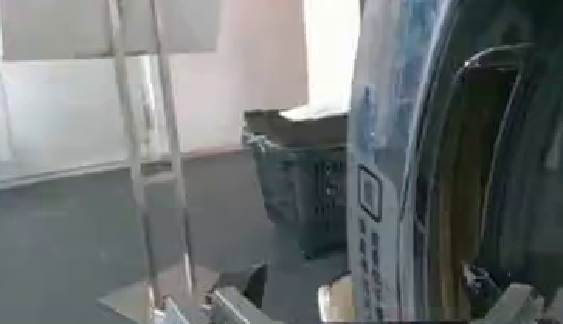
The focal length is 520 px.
Less than 9 ft between the lens and the point at (20, 292)?
A. No
B. Yes
B
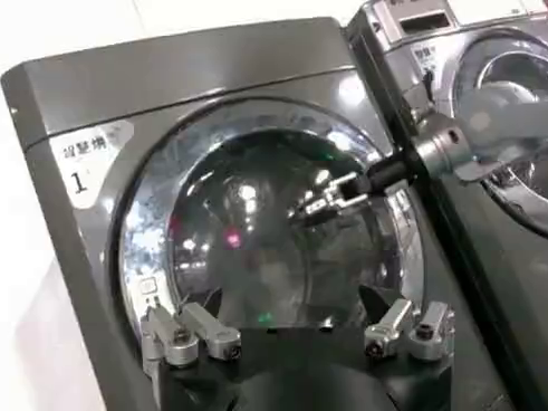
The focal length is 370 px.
Less than 5 ft between the lens and the dryer door at (160, 212)?
A. Yes
B. No
A
